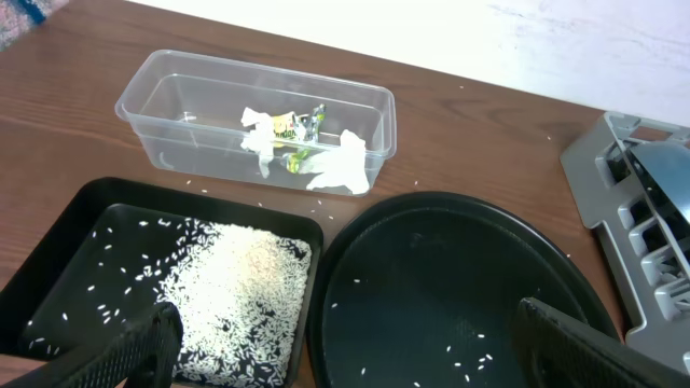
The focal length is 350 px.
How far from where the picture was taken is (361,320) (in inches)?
15.03

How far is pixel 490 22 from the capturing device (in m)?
0.615

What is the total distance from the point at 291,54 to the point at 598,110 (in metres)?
0.638

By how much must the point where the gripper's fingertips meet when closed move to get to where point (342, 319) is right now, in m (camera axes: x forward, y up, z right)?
(0.283, -0.100, -0.004)

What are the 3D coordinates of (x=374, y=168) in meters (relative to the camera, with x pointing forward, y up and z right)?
(0.439, 0.034, 0.035)

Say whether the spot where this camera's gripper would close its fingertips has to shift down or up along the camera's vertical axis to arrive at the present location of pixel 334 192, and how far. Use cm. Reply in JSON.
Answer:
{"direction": "up", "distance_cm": 3.8}

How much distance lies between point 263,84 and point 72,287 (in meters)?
0.322

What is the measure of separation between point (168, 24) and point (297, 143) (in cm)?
46.2

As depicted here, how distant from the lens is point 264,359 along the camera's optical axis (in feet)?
1.132

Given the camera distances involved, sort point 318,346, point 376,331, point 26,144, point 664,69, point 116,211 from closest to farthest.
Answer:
1. point 318,346
2. point 376,331
3. point 116,211
4. point 26,144
5. point 664,69

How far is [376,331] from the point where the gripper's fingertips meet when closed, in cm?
30.7

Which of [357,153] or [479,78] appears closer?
[357,153]

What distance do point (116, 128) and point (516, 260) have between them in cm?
57.9

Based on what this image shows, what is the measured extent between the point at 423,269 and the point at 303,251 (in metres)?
0.149

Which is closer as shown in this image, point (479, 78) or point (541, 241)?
point (541, 241)

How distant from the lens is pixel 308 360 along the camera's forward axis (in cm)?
35.2

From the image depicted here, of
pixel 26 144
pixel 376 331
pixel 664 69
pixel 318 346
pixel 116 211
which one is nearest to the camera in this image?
pixel 318 346

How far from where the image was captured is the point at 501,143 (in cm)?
60.7

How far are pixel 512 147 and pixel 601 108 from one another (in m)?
0.273

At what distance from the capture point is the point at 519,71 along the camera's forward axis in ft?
2.227

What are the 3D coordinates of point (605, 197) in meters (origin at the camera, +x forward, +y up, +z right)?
(0.502, -0.003, 0.375)

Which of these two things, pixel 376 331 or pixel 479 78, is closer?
pixel 376 331

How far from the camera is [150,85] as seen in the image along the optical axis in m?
0.436

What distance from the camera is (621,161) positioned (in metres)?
0.498

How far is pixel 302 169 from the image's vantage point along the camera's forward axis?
44.5cm

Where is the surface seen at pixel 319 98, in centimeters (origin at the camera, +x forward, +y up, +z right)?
(49.4, 13.7, -3.8)

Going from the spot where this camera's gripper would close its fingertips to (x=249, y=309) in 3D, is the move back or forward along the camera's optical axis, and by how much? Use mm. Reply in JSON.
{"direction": "forward", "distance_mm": 274}
